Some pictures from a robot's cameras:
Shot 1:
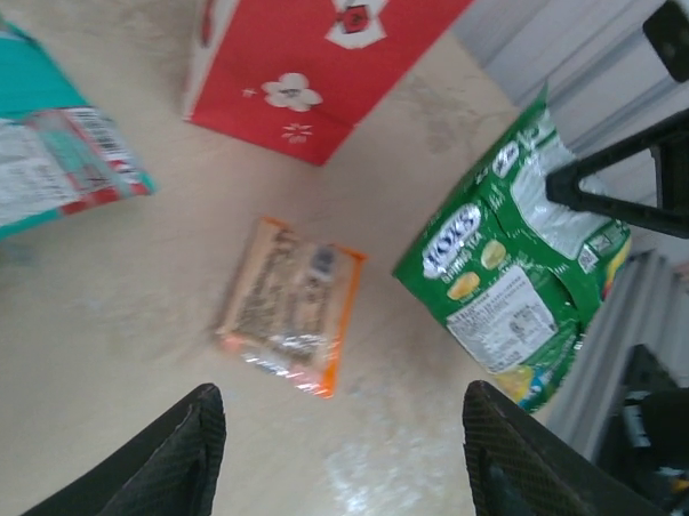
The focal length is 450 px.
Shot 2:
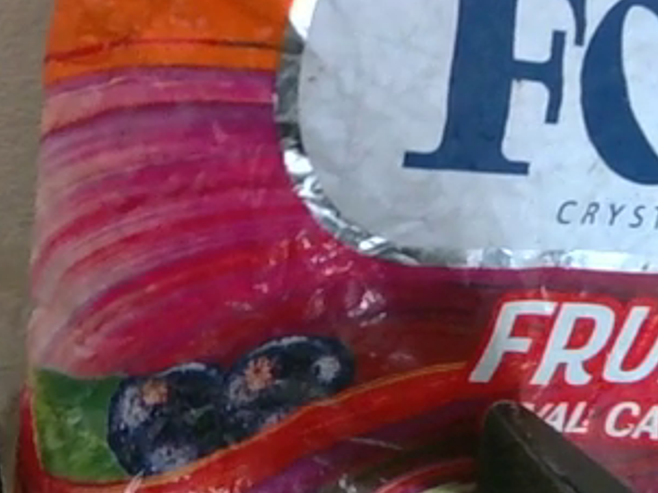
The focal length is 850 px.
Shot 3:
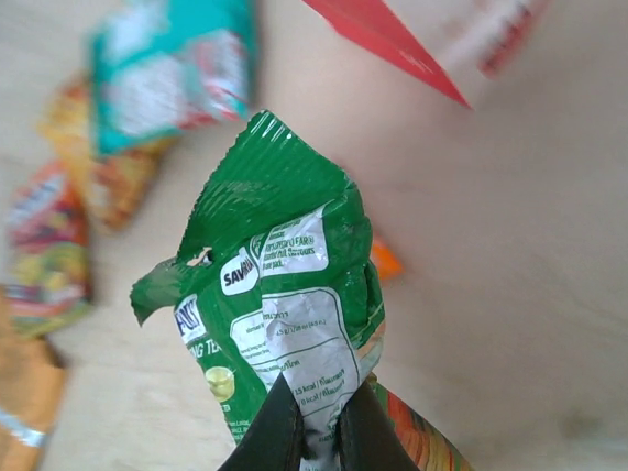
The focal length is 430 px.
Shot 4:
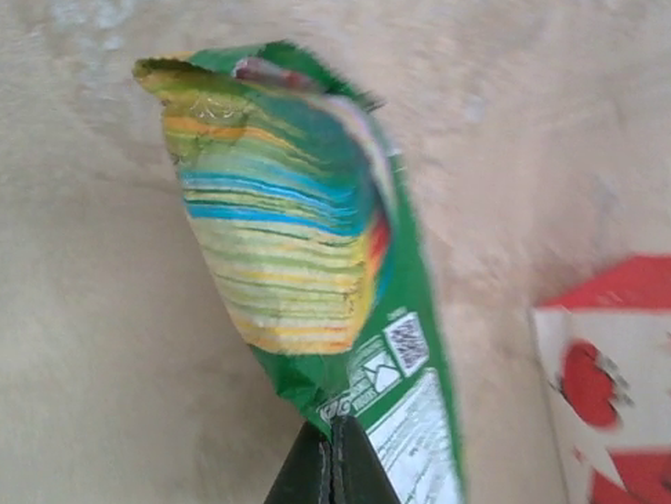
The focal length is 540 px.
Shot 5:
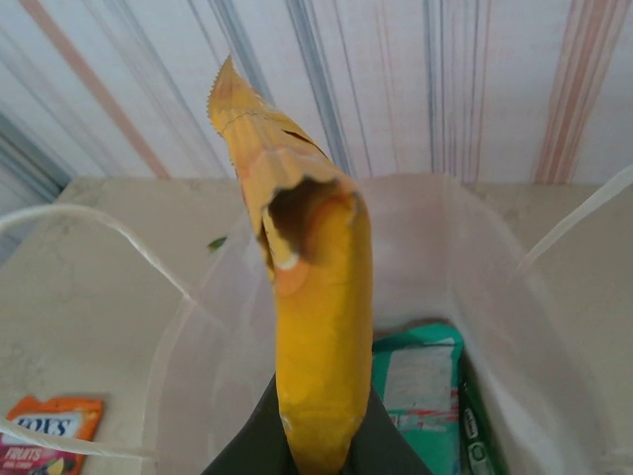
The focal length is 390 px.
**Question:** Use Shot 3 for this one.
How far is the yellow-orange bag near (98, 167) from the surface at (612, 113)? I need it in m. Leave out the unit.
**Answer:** 0.363

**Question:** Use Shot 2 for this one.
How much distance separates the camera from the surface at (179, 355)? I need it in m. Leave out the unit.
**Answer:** 0.078

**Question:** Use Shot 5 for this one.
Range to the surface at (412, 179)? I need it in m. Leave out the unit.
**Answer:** 0.201

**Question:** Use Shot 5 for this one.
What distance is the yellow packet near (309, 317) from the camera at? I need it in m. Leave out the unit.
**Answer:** 0.057

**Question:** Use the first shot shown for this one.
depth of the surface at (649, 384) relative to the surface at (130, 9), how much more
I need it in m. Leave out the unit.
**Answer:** 0.121

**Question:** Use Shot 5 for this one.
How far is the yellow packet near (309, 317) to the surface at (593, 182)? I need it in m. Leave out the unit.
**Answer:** 0.539

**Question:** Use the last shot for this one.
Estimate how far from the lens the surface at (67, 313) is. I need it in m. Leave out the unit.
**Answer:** 0.583

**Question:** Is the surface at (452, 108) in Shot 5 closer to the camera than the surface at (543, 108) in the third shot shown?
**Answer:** No

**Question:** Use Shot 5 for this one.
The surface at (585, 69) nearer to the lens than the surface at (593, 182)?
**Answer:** Yes

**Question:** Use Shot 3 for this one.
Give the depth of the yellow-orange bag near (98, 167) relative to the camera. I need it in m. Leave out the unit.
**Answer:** 0.370

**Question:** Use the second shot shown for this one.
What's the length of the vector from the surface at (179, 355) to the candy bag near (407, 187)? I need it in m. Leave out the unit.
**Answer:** 0.026

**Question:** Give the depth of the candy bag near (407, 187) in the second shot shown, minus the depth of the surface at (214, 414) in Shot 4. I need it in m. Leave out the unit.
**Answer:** -0.080

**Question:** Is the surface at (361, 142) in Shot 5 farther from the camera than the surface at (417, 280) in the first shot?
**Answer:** Yes

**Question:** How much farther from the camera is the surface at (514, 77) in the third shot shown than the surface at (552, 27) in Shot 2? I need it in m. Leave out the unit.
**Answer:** 0.121

